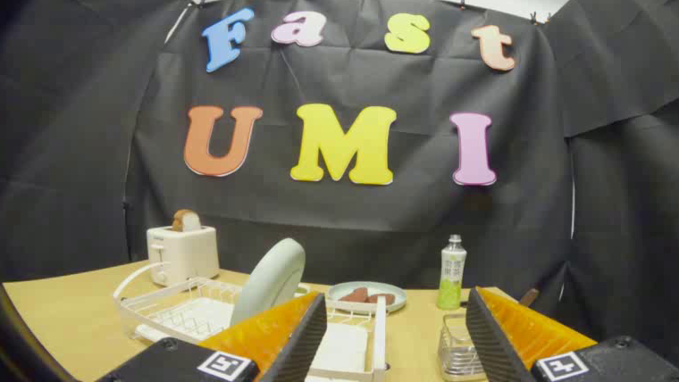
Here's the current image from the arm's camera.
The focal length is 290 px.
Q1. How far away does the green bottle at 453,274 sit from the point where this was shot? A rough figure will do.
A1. Roughly 62cm.

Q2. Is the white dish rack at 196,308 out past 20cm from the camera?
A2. Yes

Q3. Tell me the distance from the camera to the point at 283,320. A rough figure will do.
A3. It's roughly 12cm from the lens.

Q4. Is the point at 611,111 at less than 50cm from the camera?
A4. No

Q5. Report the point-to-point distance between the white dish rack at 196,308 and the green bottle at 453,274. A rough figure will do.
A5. About 59cm apart.

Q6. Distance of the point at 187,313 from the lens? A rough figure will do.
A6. Its depth is about 47cm.

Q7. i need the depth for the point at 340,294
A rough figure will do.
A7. 73cm or so.

